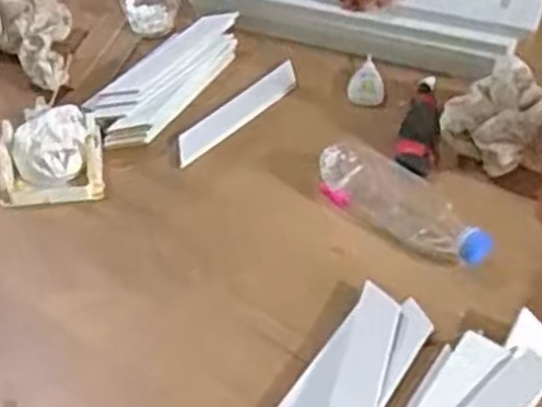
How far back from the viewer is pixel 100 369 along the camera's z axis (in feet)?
2.222

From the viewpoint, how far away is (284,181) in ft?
2.896

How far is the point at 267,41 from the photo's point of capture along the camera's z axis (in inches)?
41.87

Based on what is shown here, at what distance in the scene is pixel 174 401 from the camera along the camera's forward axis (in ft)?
2.149

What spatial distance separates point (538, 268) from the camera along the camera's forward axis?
2.564 feet

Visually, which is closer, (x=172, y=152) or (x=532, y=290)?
(x=532, y=290)

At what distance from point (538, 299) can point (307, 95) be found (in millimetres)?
376

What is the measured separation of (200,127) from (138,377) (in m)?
0.353

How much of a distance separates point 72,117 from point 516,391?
53.3 centimetres

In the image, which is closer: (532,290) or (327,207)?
(532,290)

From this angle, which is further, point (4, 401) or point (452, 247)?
point (452, 247)

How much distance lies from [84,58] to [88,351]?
469 mm

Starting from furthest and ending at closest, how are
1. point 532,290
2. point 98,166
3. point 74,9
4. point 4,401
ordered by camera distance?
1. point 74,9
2. point 98,166
3. point 532,290
4. point 4,401

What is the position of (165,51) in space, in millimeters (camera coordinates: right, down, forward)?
(-133, -191, 964)

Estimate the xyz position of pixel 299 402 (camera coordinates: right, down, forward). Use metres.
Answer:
(0.020, 0.158, 0.646)

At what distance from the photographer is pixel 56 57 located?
1021 millimetres

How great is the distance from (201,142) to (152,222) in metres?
0.141

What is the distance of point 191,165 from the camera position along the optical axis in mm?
892

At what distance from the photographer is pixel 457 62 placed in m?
1.016

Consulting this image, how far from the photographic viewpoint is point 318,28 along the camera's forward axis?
103.9 cm

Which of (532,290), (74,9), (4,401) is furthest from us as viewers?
(74,9)

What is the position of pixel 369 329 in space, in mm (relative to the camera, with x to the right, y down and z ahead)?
(80, 105, 692)

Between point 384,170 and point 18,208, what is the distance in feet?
1.274
